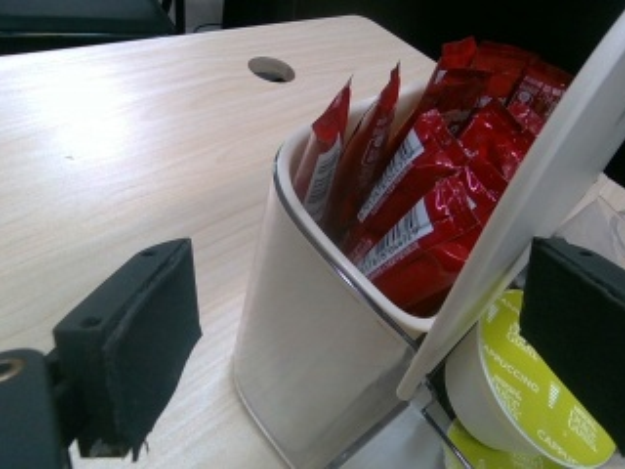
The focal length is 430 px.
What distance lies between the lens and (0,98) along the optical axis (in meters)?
0.303

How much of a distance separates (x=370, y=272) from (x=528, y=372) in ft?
0.178

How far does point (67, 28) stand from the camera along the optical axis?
812 mm

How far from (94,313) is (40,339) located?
175mm

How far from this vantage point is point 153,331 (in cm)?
7.4

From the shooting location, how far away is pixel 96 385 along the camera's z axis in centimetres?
6.1

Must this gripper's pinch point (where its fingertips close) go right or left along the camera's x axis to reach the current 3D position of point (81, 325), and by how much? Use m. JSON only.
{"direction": "left", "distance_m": 0.044}

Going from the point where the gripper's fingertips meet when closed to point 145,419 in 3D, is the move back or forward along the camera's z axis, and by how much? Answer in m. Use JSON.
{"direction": "back", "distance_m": 0.042}

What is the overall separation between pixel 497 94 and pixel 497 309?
104mm

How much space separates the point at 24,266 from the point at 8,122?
4.98 inches

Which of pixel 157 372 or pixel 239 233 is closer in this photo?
pixel 157 372

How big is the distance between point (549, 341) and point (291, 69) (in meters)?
0.420

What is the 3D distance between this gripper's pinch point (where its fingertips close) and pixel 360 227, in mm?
35

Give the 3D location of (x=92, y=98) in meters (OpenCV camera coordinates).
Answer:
(-0.171, -0.106, 0.330)

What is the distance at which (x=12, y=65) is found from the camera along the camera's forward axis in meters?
0.331

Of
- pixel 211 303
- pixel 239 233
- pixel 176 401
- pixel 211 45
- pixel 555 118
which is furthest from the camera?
pixel 211 45

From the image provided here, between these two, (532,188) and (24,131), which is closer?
(532,188)

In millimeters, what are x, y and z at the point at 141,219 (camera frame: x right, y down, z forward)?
(-107, -9, 267)

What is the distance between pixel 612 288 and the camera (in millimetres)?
69

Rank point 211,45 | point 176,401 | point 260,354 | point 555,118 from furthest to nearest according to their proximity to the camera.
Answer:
point 211,45, point 176,401, point 260,354, point 555,118

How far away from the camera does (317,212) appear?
135 mm

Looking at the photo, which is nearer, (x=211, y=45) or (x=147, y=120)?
(x=147, y=120)

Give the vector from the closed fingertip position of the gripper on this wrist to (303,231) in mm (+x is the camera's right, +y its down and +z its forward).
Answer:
(-13, -8, -2)

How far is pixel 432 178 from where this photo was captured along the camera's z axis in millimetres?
124

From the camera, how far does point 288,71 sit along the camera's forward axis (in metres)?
0.452

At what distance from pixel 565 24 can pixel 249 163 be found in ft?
2.499

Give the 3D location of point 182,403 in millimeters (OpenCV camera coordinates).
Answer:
(-62, 81, 203)
